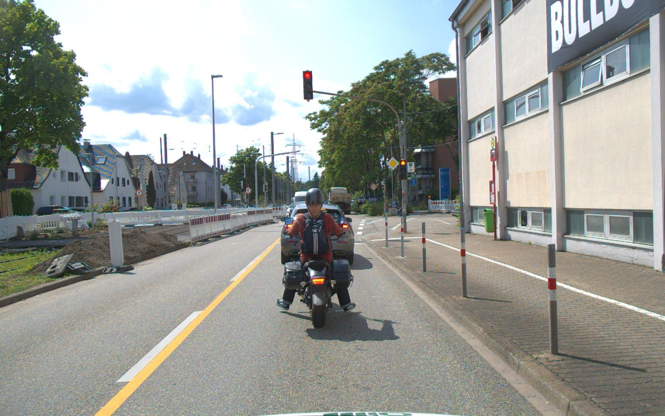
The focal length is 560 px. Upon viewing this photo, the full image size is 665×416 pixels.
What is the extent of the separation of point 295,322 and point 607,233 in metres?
8.27

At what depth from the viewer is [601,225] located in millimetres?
12182

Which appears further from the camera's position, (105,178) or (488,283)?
(105,178)

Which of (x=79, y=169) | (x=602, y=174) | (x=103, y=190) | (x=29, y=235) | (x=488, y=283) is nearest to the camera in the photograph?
(x=488, y=283)

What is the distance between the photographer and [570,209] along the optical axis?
44.9 ft

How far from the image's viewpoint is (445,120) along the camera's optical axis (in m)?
52.8

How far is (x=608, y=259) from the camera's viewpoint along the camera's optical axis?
1170 cm

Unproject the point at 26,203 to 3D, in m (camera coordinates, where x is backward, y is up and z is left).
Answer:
(-43.77, 0.11, 24.40)

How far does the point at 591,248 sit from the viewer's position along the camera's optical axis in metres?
12.5

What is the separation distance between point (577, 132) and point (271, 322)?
9.33 meters

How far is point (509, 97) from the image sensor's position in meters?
17.5

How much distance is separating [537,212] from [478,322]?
1011 cm

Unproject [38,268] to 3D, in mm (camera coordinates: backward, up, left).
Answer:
(-13677, -1487, 7315)

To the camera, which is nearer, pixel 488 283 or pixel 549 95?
pixel 488 283

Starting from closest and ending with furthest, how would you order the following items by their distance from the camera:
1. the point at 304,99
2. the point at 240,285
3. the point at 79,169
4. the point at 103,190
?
the point at 240,285 < the point at 304,99 < the point at 79,169 < the point at 103,190

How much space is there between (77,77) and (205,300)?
2475 cm

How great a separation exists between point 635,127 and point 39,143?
2757 cm

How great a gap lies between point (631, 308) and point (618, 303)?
13.4 inches

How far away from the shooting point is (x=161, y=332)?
259 inches

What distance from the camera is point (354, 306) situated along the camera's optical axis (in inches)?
296

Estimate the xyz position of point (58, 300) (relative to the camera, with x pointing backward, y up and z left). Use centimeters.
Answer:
(-949, -155, 474)

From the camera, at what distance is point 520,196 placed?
16.7m

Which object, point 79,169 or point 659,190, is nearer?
point 659,190
